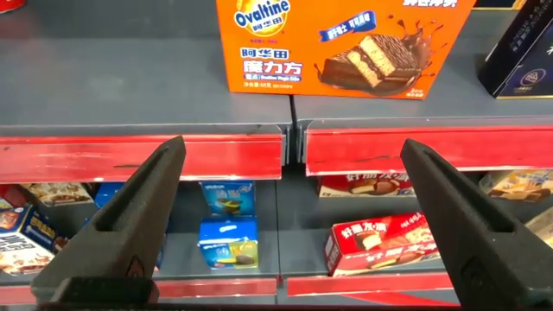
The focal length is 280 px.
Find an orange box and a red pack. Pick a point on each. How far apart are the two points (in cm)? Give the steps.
Orange box: at (359, 47), depth ≈ 21.3 cm
Red pack: at (371, 244), depth ≈ 46.8 cm
Offset in the image plane ≈ 25.0 cm
Depth offset = 46.8 - 21.3 = 25.5 cm
Total distance = √(offset in the image plane² + depth offset²) = √(25.0² + 25.5²) = 35.7 cm
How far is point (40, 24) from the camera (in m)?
0.331
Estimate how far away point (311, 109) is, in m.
0.238
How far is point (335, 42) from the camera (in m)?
0.211
